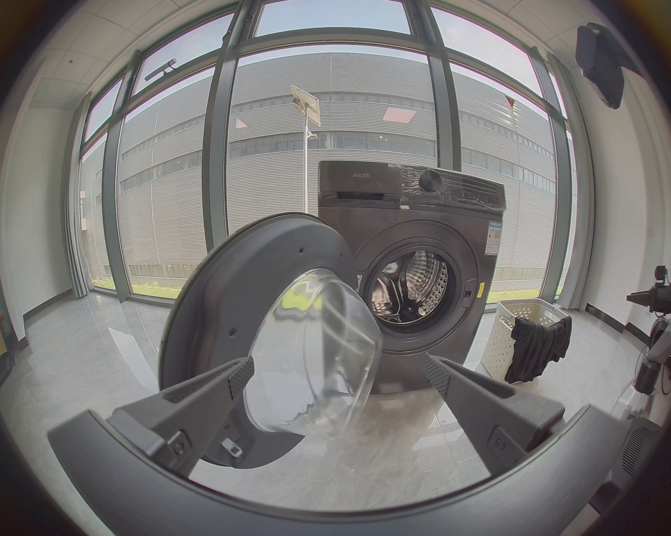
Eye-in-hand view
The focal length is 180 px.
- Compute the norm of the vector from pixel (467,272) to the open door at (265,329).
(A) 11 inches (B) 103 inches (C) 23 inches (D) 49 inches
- C
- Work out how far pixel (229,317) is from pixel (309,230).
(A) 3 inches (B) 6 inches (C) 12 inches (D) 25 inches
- B
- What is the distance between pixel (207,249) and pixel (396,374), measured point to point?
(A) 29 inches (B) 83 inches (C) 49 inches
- C
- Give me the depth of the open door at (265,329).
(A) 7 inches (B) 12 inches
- A
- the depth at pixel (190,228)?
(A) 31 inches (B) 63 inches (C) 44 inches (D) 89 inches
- C
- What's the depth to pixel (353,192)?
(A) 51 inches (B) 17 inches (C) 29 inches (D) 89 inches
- B
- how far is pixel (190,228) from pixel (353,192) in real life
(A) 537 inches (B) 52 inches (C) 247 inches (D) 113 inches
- B
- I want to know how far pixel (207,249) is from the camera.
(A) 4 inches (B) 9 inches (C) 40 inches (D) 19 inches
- C
